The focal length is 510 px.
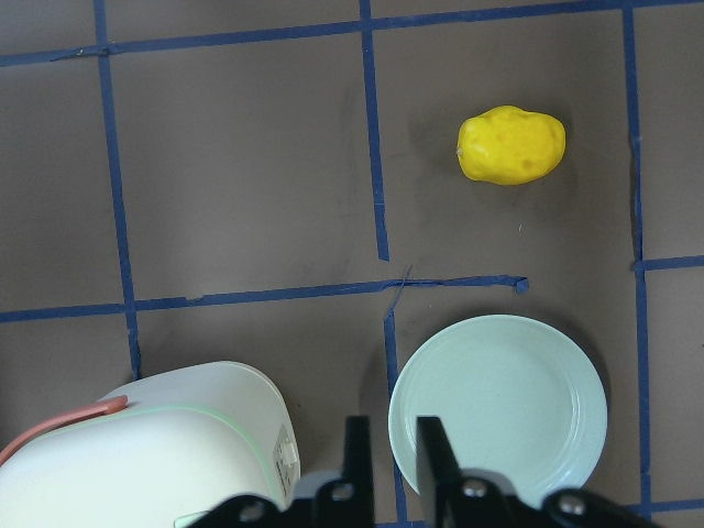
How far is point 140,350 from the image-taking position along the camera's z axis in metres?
0.488

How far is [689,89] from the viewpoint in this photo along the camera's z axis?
459 millimetres

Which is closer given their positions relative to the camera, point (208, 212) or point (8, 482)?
point (8, 482)

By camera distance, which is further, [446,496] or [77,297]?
[77,297]

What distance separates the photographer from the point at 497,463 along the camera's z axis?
48.4 centimetres

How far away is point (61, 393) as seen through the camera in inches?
19.40

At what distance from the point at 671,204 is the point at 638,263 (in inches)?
2.44

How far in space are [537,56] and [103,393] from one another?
516mm

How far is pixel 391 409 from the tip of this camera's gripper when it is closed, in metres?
0.314

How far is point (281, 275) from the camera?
480 millimetres

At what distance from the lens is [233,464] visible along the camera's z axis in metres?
0.317

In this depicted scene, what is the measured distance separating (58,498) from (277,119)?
33.7cm

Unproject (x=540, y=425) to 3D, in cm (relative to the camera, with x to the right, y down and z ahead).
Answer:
(17.2, 15.5, 48.0)

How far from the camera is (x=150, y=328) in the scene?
486 millimetres

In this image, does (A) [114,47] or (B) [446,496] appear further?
(A) [114,47]

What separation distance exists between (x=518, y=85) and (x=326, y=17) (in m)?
0.185

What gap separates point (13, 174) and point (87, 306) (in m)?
0.140

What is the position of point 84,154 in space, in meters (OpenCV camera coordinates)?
(-0.255, -0.099, 0.472)

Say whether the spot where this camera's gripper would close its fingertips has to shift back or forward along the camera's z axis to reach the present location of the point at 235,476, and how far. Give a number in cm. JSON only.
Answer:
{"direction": "forward", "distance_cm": 15.5}

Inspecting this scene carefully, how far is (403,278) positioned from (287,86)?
20.7cm

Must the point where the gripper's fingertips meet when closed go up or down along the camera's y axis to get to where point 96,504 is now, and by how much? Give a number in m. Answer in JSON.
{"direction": "down", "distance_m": 0.090}

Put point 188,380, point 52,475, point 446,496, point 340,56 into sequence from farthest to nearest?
point 340,56 > point 188,380 > point 52,475 > point 446,496

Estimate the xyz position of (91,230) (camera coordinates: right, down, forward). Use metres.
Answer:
(-0.251, -0.028, 0.478)

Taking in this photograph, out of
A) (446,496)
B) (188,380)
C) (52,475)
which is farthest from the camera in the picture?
(188,380)

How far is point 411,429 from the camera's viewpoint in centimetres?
47.7

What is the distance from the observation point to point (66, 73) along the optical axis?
0.466 m

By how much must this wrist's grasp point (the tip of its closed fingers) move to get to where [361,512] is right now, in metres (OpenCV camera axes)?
(-0.010, -0.007, -0.053)
